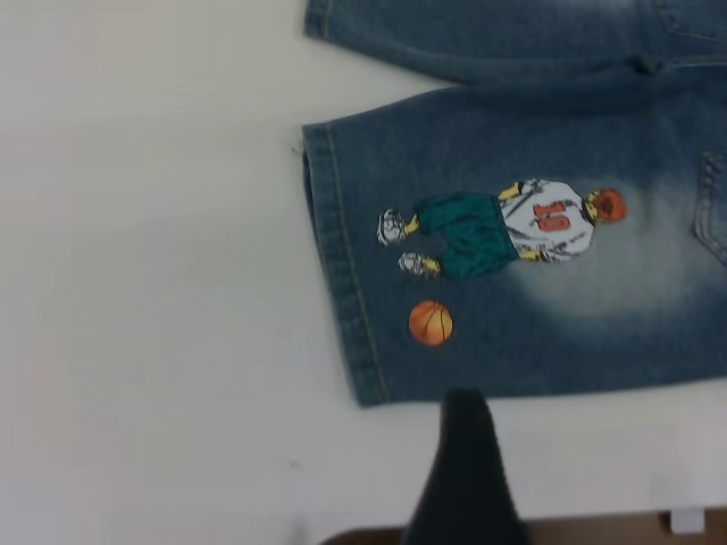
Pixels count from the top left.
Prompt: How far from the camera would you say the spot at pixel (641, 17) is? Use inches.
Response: 18.6 in.

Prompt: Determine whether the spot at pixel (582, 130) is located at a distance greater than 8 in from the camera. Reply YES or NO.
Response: YES.

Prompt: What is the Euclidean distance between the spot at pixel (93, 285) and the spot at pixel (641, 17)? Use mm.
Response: 391 mm.

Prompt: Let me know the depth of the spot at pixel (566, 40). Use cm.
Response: 46.3 cm.

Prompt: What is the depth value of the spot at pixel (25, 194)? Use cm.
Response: 42.2 cm.

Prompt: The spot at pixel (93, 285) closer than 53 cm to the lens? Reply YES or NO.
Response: YES.

